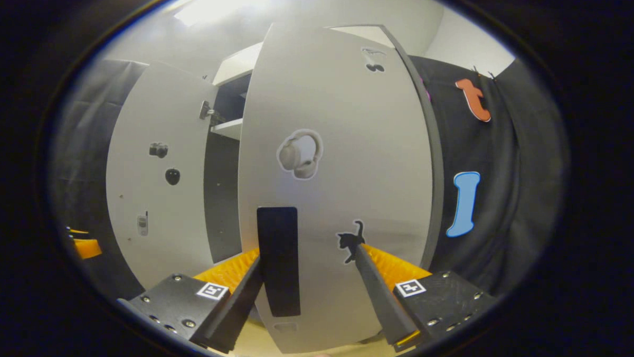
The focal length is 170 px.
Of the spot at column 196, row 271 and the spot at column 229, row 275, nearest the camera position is the spot at column 229, row 275.
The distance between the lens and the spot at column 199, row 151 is 0.349 m.
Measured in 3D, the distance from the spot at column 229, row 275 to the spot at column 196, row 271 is 0.361 m.
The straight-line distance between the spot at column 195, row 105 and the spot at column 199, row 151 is 0.140 m.
